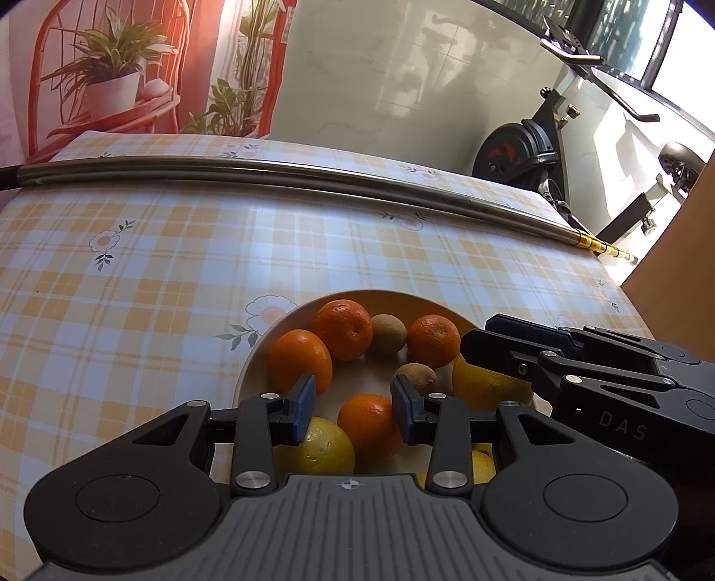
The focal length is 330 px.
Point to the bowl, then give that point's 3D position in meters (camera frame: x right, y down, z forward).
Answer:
(286,322), at (-0.039, 0.012, 0.200)

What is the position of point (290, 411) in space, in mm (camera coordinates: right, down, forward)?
(-20, 36, 105)

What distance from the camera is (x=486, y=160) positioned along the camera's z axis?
4.310 feet

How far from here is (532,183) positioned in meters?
1.06

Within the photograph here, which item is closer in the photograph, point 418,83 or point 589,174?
point 589,174

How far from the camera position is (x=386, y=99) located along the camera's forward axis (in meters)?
1.26

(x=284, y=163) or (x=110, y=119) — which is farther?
(x=110, y=119)

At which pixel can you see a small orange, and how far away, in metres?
[369, 425], 0.153 metres

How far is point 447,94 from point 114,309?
1.55 meters

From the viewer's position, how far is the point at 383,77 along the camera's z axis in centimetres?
117.5

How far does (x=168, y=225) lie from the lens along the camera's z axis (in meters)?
0.27

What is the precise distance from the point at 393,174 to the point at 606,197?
3.657ft

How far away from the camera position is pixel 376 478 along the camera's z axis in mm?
62

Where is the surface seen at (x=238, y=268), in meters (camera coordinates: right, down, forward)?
(-0.091, -0.027, 0.258)

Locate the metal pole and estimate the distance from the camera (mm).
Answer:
(313,179), 349 mm

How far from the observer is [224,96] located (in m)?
0.80

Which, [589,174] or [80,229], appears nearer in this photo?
[80,229]

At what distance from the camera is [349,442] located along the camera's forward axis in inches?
5.89

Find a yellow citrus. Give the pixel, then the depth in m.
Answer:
[320,447], 0.135 m

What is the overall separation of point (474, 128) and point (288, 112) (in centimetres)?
88.8

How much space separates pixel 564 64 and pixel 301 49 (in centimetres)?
124.2

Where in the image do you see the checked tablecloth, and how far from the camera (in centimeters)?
(179,268), 24.2 centimeters
